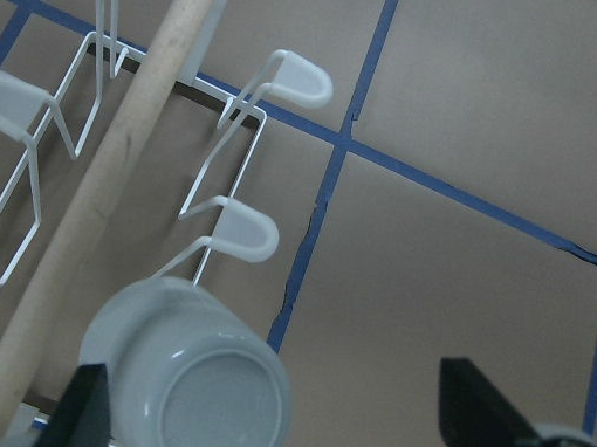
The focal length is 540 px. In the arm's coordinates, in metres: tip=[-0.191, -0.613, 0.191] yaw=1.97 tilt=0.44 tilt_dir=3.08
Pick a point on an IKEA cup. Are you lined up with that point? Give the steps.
IKEA cup: at (199, 387)
Spot straight below the gripper: (252, 370)
Gap right in the picture ≈ -0.018 m
Gap up in the picture ≈ -0.004 m
Picture right, in the arm's axes = (cos(yaw), sin(yaw)) = (cos(1.97), sin(1.97)) = (-0.389, 0.921)
Picture up, in the arm's axes = (-sin(yaw), cos(yaw)) = (-0.921, -0.389)
Move = gap right · picture right + gap up · picture up = -0.018 · (-0.389, 0.921) + (-0.004) · (-0.921, -0.389) = (0.011, -0.015) m
Goal = tip + move = (-0.191, -0.613) + (0.011, -0.015) = (-0.180, -0.628) m
Length of the move = √(0.011² + (-0.015)²) = 0.019 m
Lined up (within 0.02 m)? 0.019 < 0.02, so yes
